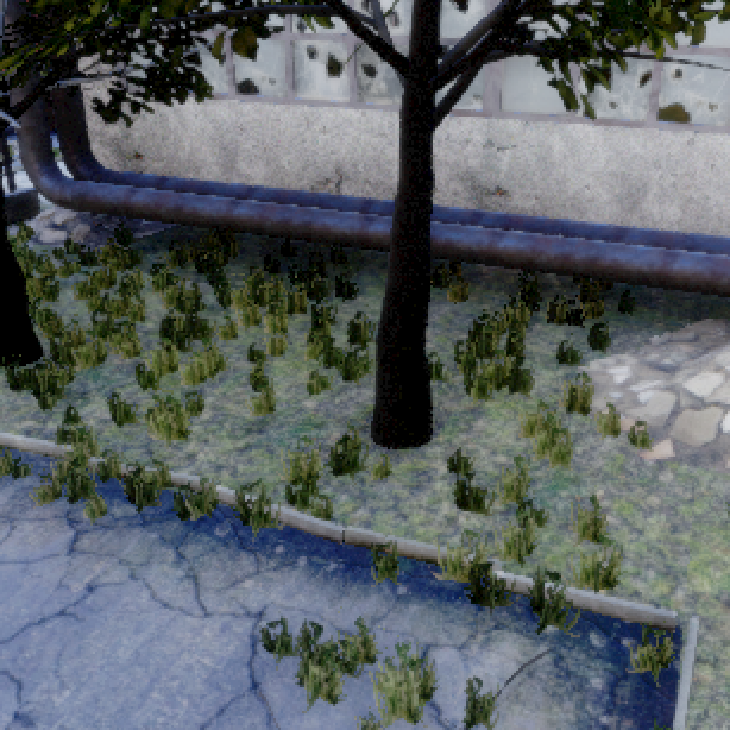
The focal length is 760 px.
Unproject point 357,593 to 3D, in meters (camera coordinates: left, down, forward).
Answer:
(0.03, 1.89, 6.72)

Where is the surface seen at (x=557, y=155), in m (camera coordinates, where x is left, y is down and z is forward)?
(-3.33, -3.62, 12.51)

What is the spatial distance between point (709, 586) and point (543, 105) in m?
9.51

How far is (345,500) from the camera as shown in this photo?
25.7 ft

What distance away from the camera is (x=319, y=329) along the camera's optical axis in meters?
10.8

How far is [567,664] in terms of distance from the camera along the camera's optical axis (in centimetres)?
594

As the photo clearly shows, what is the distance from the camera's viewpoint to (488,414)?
9197mm

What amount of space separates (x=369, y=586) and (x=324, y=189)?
9.63 m

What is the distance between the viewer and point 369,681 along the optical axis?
5923mm

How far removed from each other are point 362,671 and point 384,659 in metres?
0.19

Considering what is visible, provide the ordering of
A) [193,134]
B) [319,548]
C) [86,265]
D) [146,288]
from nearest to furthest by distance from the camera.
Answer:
[319,548]
[146,288]
[86,265]
[193,134]

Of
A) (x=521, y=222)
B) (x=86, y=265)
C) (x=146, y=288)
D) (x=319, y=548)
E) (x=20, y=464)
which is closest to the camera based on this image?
(x=319, y=548)

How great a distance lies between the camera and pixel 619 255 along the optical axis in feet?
35.1

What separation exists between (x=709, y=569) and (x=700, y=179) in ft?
24.0

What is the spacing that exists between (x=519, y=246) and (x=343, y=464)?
4945 millimetres

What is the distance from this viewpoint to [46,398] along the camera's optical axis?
9.61m

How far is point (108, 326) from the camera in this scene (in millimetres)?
11327

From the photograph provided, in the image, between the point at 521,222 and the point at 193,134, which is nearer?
the point at 521,222

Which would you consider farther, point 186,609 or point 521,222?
point 521,222

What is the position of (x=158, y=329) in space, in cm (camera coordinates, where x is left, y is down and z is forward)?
(304, -60, 1170)

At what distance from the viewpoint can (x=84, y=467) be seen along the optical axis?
27.9 feet

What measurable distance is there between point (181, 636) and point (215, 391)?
3998mm
